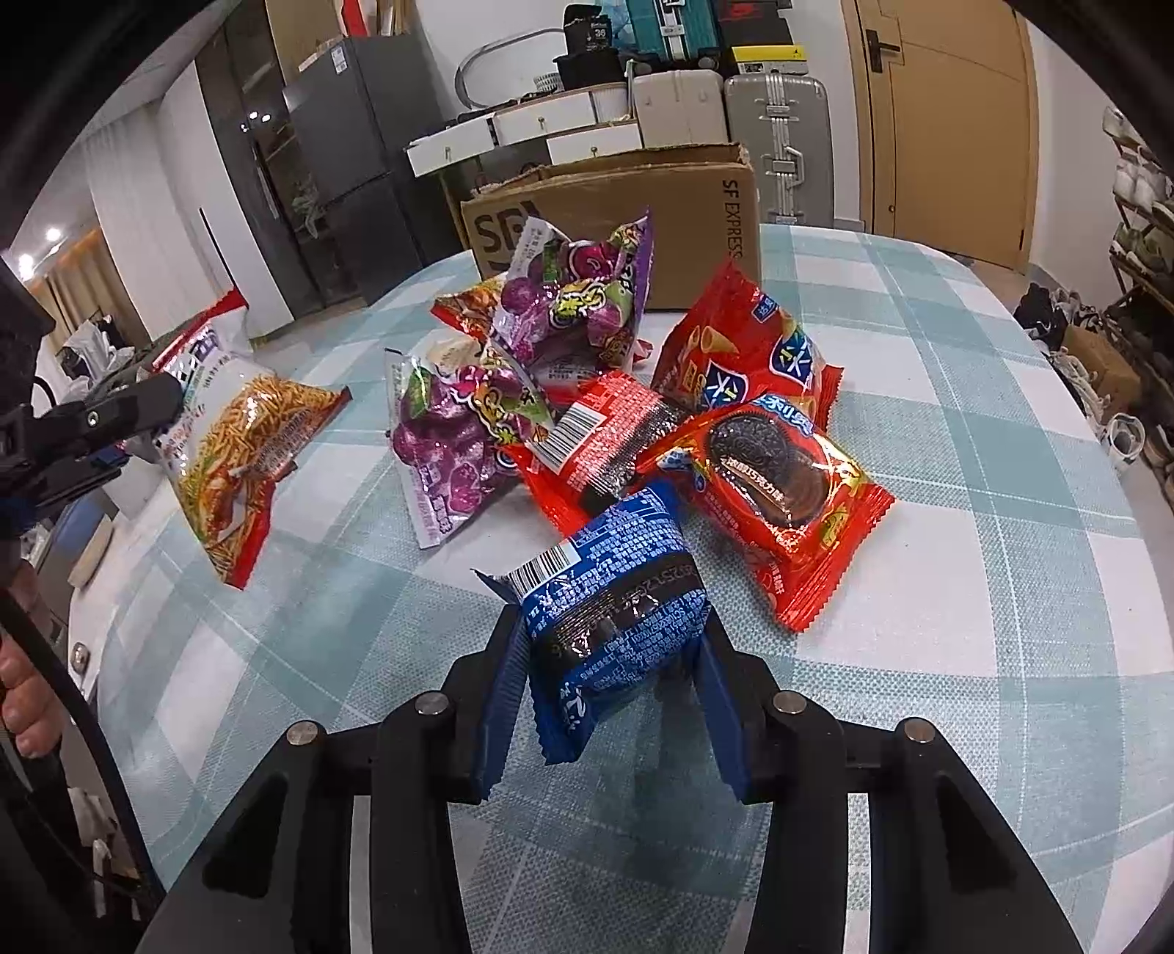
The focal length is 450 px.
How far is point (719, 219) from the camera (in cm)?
25.4
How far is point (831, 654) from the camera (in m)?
0.139
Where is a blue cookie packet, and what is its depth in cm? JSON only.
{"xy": [613, 601], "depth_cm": 10.9}
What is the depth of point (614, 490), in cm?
17.3
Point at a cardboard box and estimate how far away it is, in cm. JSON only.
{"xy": [698, 194], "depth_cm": 24.3}
